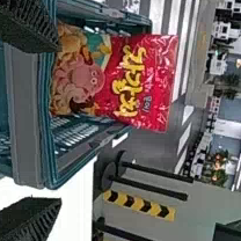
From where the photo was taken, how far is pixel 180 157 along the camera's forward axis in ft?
25.29

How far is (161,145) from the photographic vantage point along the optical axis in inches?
197.05

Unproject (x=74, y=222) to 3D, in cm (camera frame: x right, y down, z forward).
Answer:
(-11.9, 27.3, 68.5)

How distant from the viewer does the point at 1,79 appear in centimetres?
26.9

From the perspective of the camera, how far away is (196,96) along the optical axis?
21.480ft

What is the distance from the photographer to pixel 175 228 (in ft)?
8.23

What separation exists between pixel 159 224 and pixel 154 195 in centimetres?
30.4

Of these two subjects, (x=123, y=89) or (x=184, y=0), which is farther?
(x=184, y=0)

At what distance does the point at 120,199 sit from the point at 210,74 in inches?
304.00

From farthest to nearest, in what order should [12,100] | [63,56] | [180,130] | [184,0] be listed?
1. [180,130]
2. [184,0]
3. [63,56]
4. [12,100]

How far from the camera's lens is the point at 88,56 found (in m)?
0.42

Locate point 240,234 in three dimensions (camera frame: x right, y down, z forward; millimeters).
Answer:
(801, 767, 1569)

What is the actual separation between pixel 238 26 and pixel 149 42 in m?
9.64

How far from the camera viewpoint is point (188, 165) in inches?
358.94

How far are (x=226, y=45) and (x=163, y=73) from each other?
1023.8 cm

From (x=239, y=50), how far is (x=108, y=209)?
41.498ft

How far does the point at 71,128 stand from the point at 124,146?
8.797 ft

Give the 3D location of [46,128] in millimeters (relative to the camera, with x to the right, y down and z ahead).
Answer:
(-71, 8, 258)

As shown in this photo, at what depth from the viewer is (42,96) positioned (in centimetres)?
24.8

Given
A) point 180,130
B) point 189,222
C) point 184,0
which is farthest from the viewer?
point 180,130

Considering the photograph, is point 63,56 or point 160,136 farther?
point 160,136

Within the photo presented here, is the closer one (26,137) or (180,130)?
(26,137)

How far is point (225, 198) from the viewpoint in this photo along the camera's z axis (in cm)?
277.7
